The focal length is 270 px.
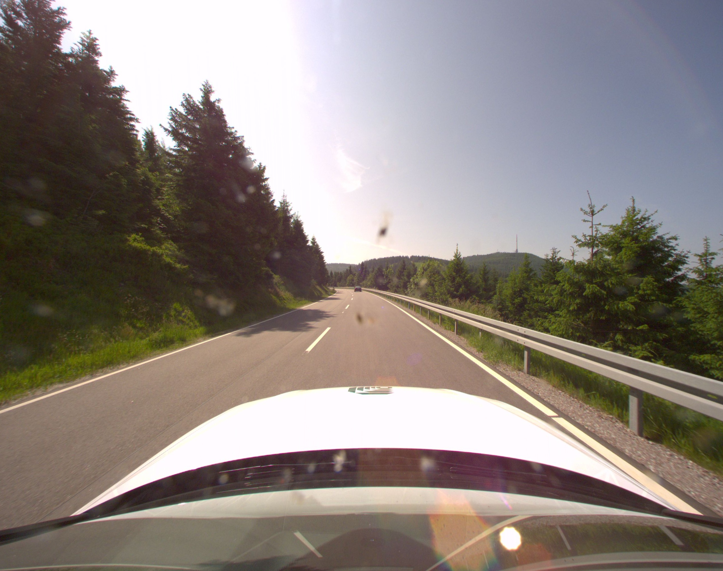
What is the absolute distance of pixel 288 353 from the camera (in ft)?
20.8

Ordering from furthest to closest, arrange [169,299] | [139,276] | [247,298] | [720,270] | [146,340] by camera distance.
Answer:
[247,298] → [169,299] → [139,276] → [720,270] → [146,340]

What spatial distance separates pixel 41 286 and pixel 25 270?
63cm

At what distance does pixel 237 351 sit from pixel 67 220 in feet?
31.3

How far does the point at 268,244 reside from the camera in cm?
2251

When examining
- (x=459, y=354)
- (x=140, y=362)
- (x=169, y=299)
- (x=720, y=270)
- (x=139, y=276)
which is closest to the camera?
(x=459, y=354)

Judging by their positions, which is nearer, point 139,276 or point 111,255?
point 111,255

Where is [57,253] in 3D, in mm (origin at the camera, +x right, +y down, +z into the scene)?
(-9969, -965, 8714)

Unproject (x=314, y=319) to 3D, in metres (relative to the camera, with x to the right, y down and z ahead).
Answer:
(-2.51, 1.69, 13.00)

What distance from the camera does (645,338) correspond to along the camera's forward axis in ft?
30.3

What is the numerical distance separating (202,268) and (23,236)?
8.78 metres

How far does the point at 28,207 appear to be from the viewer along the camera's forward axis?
10.7 meters

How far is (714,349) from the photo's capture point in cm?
827

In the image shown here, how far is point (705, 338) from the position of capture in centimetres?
840

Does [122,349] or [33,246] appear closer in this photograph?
[122,349]

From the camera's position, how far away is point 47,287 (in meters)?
7.99

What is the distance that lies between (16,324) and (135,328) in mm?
2742

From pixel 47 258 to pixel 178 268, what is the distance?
497 centimetres

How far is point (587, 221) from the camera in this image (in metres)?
10.6

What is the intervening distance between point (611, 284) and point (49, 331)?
56.2 ft

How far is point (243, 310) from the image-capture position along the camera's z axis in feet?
55.0

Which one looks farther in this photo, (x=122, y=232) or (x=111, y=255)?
(x=122, y=232)

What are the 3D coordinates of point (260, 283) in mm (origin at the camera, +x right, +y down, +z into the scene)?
(-9949, 18, 25306)
